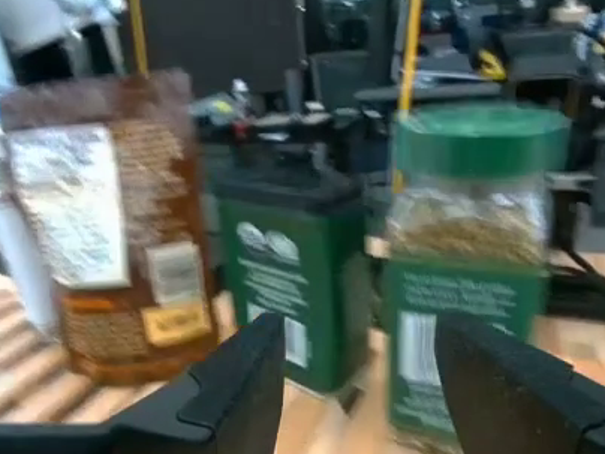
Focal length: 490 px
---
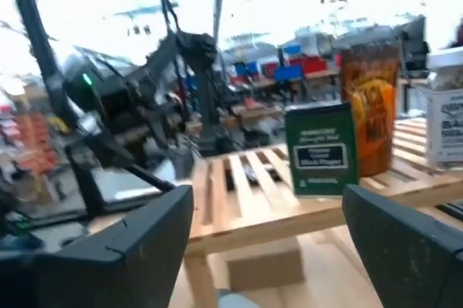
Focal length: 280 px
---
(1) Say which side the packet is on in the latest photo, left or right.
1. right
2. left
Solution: 1.
